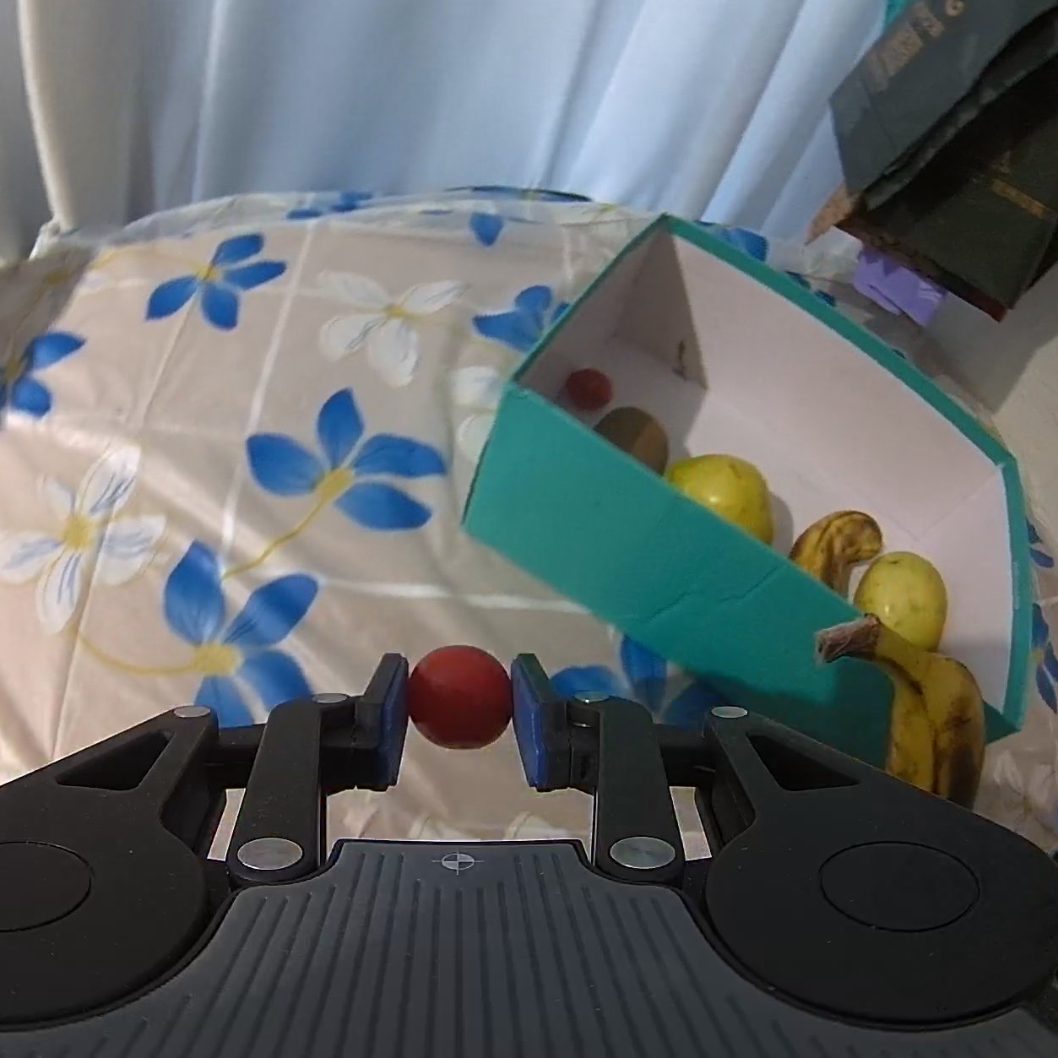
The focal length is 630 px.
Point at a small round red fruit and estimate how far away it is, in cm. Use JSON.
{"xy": [460, 708], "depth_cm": 14.0}
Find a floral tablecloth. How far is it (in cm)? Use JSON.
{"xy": [159, 468], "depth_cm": 31.7}
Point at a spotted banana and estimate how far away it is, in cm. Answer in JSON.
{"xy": [834, 544], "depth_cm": 31.7}
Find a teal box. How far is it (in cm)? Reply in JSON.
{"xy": [623, 535], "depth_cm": 25.4}
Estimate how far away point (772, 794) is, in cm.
6.7
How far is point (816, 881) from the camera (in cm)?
5.0
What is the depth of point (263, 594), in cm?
29.1
